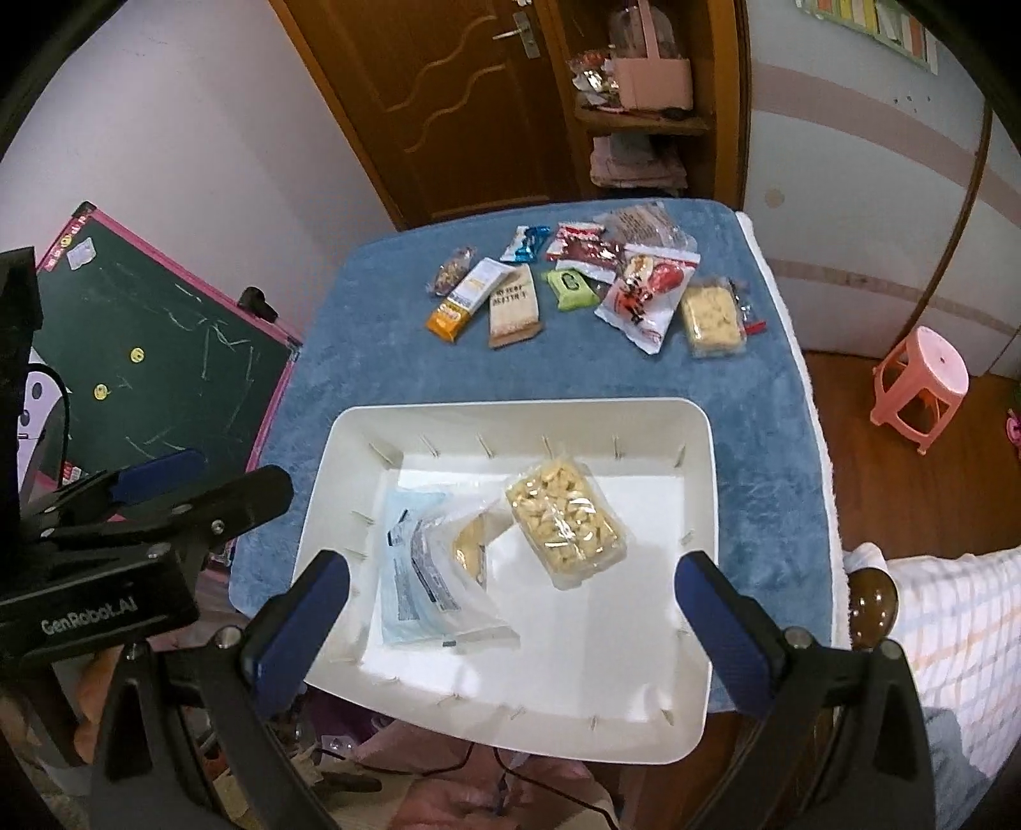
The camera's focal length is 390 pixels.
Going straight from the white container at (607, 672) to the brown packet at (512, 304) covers 40.0 cm.
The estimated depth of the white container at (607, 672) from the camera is 26.5 cm.
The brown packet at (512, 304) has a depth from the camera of 44.9 cm.
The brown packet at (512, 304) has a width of 5.7 cm.
